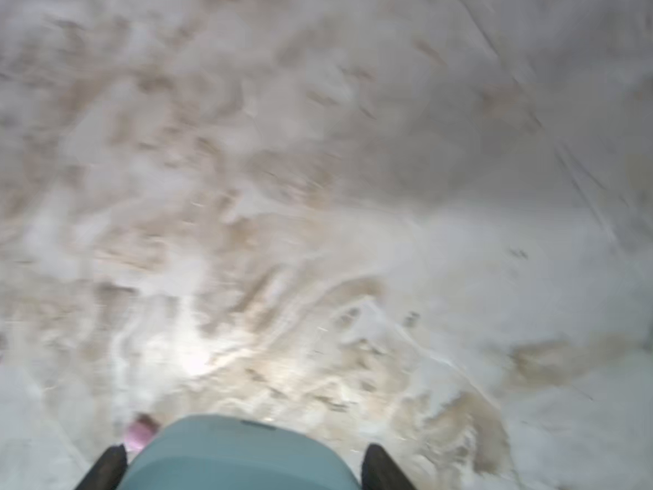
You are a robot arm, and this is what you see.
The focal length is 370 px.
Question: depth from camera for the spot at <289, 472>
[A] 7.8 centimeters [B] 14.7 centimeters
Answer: [A]

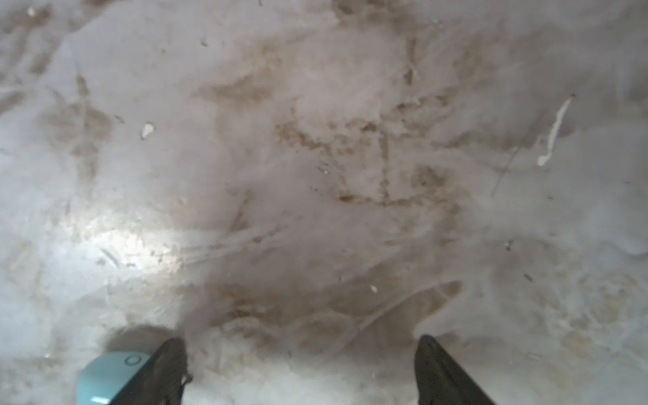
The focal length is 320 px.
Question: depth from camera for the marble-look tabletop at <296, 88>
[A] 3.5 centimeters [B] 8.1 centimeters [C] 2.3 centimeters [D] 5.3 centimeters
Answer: [B]

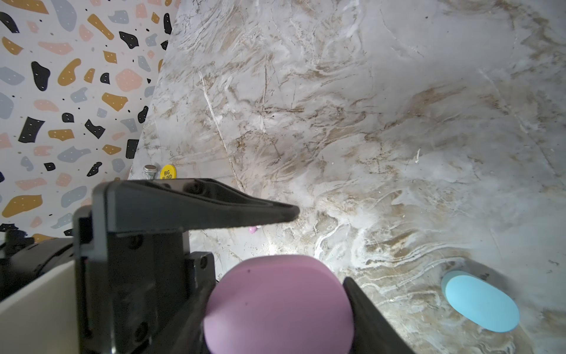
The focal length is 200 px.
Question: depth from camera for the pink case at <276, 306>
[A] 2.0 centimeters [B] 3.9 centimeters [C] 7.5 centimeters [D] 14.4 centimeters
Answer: [C]

